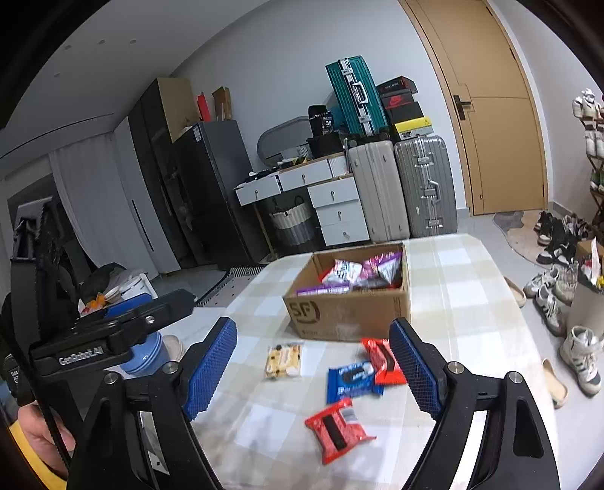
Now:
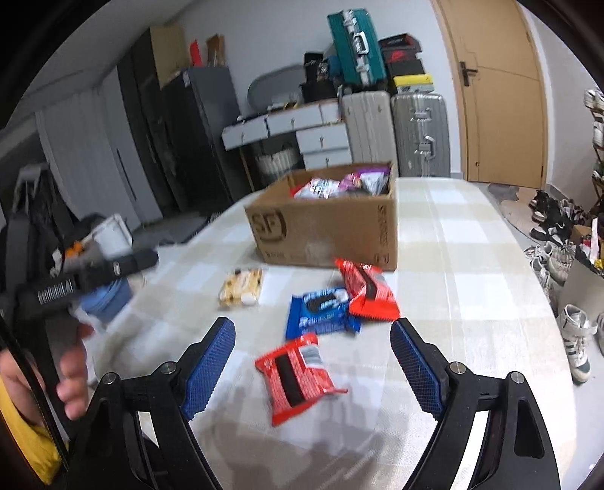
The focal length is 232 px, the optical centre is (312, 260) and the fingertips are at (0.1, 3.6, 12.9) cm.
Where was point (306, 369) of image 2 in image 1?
[347, 425]
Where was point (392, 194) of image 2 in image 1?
[404, 286]
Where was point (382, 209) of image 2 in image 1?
[396, 300]
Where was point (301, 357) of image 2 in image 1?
[341, 417]
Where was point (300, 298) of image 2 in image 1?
[335, 370]
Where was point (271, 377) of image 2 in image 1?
[321, 433]
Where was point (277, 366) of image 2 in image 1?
[324, 424]
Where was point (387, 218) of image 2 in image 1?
[401, 306]
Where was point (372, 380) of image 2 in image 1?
[393, 428]
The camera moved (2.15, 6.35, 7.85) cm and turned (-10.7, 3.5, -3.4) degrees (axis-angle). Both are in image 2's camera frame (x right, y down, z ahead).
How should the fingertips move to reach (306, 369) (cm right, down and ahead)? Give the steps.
Same point in image 1: (347, 425)
Lens distortion: too large to triangulate
Depth ≈ 20.0 cm
Right of the camera ≈ -0.6 cm
Down from the camera ≈ 10.2 cm
From the fingertips = (right, down, depth) - fingertips = (-0.6, 10.2, 20.0) - (0.1, 3.6, 12.9) = (-0.7, 6.6, 7.1) cm
Between the fingers? no
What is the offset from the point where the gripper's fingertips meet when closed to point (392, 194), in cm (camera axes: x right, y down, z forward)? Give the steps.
Same point in image 1: (404, 286)
Lens distortion: too large to triangulate
Depth ≈ 25.6 cm
Right of the camera ≈ 9.4 cm
Down from the camera ≈ -7.9 cm
From the fingertips = (right, down, depth) - fingertips = (9.4, -7.9, 25.6) - (0.1, 3.6, 12.9) = (9.3, -11.5, 12.7) cm
Between the fingers? no
